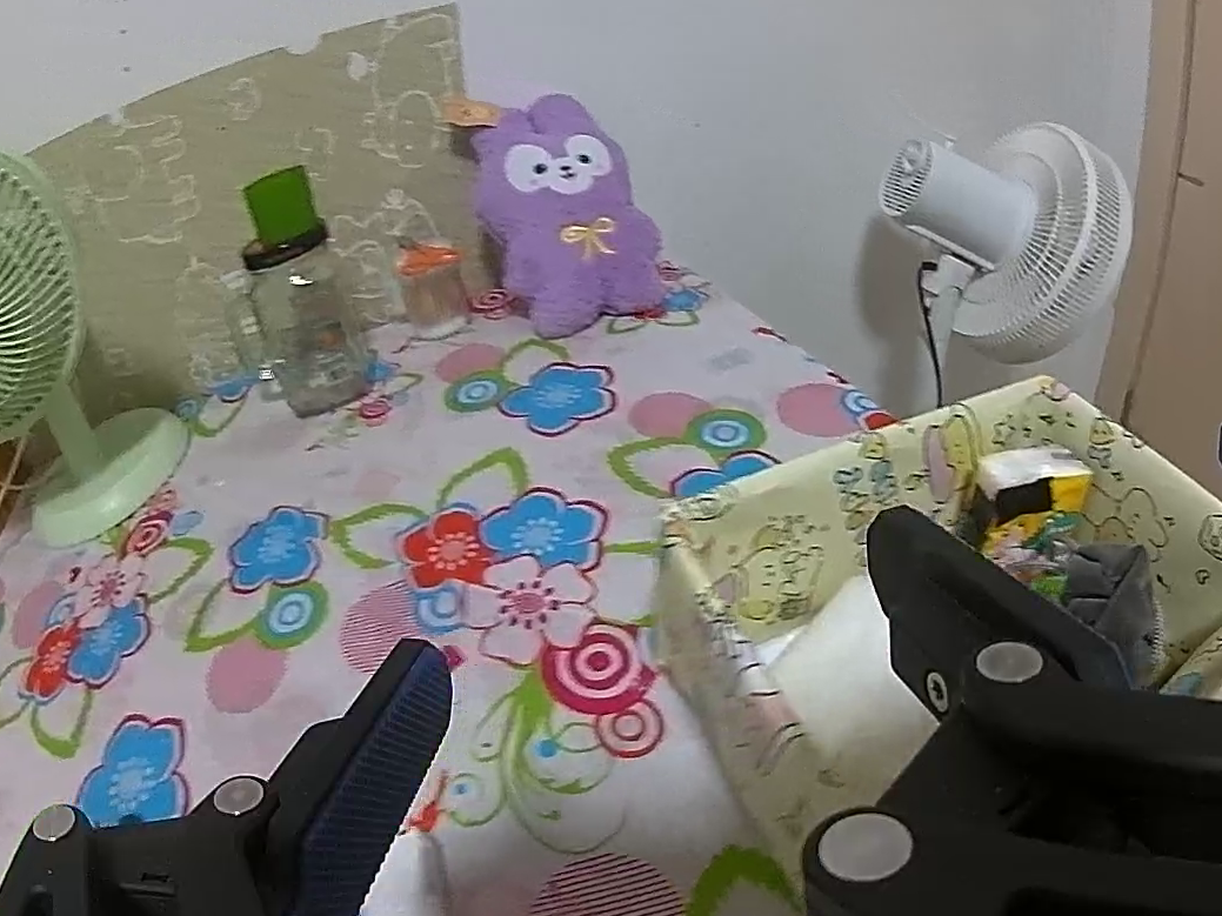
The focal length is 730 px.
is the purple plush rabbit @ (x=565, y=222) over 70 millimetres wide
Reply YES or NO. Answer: YES
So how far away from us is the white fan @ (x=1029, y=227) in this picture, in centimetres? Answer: 70.2 centimetres
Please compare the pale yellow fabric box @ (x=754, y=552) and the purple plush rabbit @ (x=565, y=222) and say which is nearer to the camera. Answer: the pale yellow fabric box
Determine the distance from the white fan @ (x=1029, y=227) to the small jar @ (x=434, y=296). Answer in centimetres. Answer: 60.7 centimetres
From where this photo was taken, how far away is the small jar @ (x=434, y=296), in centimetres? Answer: 57.9 centimetres
